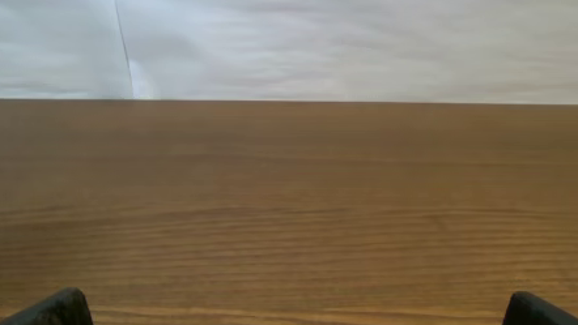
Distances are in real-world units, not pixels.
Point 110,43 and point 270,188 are 34 cm apart.
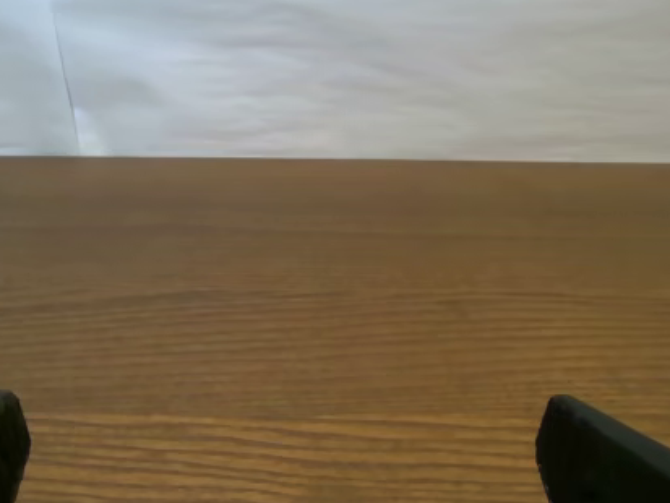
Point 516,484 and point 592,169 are 48 cm apart.
